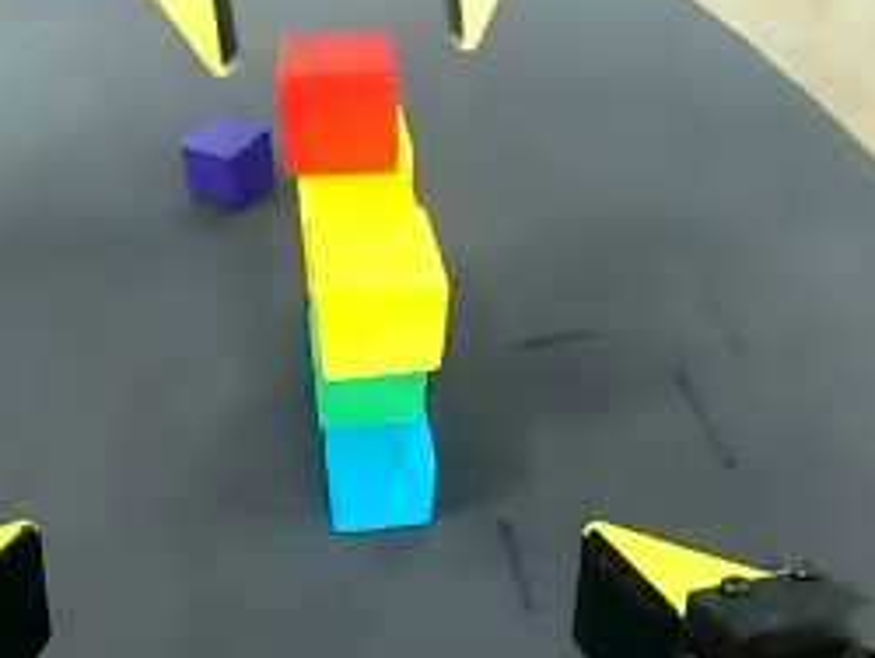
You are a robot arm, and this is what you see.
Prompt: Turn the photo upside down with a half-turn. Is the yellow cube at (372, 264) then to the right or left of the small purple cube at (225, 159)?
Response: left

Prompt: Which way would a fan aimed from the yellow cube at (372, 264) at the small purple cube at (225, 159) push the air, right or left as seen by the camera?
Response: left

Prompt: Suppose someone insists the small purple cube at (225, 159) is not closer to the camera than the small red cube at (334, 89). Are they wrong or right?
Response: right

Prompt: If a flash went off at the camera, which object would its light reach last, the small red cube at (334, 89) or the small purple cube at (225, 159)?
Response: the small purple cube

